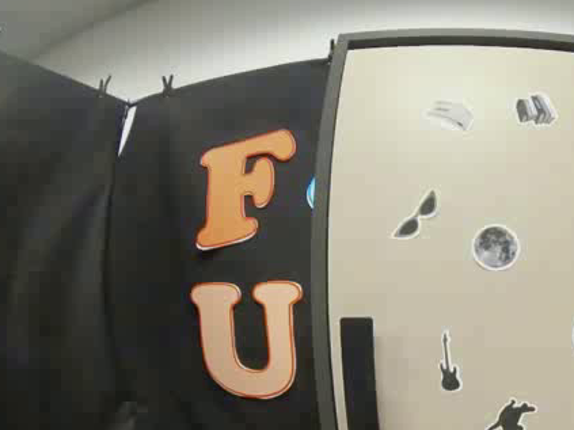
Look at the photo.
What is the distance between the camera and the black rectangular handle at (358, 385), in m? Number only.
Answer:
0.367
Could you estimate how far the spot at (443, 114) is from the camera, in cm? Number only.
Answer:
42.0
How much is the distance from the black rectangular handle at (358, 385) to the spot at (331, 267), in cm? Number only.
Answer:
12.7
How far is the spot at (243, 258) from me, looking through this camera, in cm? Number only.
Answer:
104.5
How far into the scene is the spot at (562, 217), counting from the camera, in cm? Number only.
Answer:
35.2
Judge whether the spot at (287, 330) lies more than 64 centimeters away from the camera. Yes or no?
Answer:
Yes.
